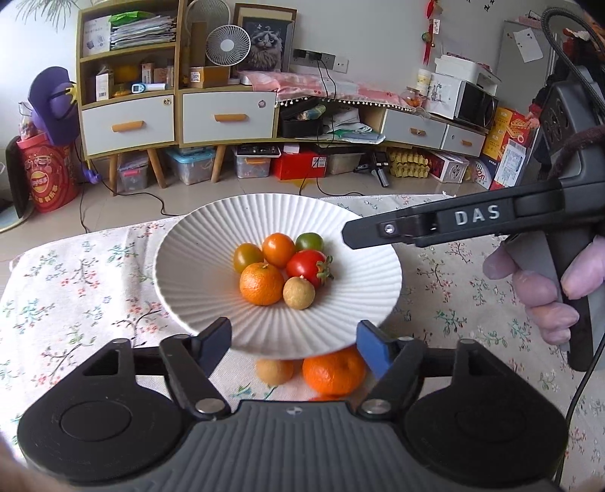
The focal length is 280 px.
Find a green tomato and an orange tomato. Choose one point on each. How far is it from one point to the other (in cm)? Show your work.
Green tomato: pixel (309, 242), depth ≈ 25.8 cm
Orange tomato: pixel (278, 249), depth ≈ 24.5 cm
Offset across the image ≈ 2.8 cm
Depth offset = 25.8 - 24.5 = 1.3 cm
Straight-line distance = √(offset across the image² + depth offset²) = √(2.8² + 1.3²) = 3.1 cm
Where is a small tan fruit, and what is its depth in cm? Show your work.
Position in the image: (298, 292)
Opposite edges: (283, 286), (313, 301)
Span in pixels = √((313 - 283)² + (301 - 286)²) = 34 px
Actual span ≈ 2.5 cm
Depth = focal length · actual span / span in pixels = 280 · 2.5 / 34 = 20.6 cm
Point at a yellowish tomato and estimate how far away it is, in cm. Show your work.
Position in the image: (248, 257)
Opposite edges: (233, 263), (259, 249)
Span in pixels = √((259 - 233)² + (263 - 249)²) = 30 px
Actual span ≈ 2.6 cm
Depth = focal length · actual span / span in pixels = 280 · 2.6 / 30 = 24.3 cm
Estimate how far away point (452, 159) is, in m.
1.443
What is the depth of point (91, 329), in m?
0.190
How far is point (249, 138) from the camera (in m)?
1.021
